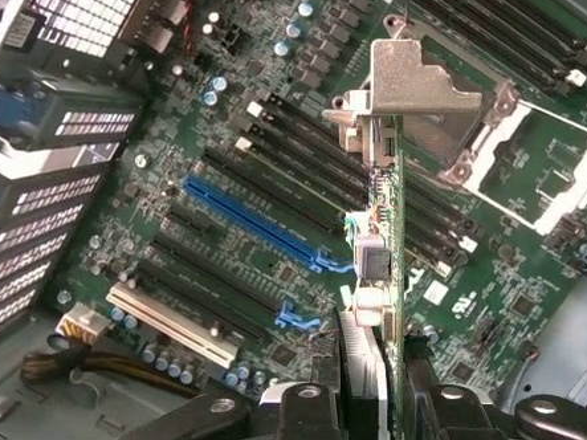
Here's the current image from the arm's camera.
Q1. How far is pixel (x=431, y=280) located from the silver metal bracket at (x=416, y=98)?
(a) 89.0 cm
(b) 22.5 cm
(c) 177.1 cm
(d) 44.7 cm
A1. b

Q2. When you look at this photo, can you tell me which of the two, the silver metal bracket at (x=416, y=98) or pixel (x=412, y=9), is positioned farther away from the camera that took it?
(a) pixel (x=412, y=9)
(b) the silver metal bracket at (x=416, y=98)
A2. a

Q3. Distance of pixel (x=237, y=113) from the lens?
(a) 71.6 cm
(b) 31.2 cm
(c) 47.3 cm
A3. b

